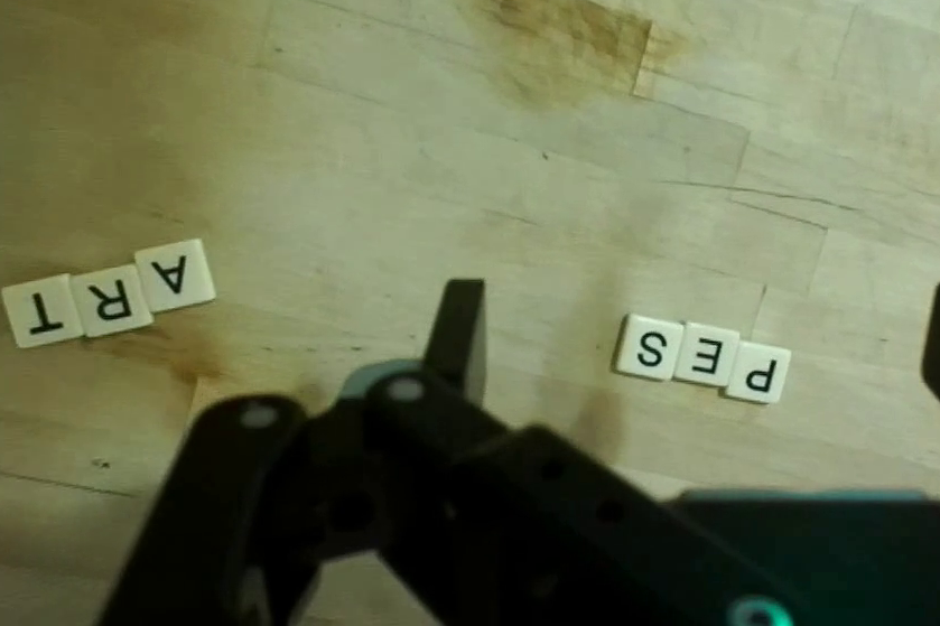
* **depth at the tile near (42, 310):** 23.6 cm
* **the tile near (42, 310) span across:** 1.9 cm
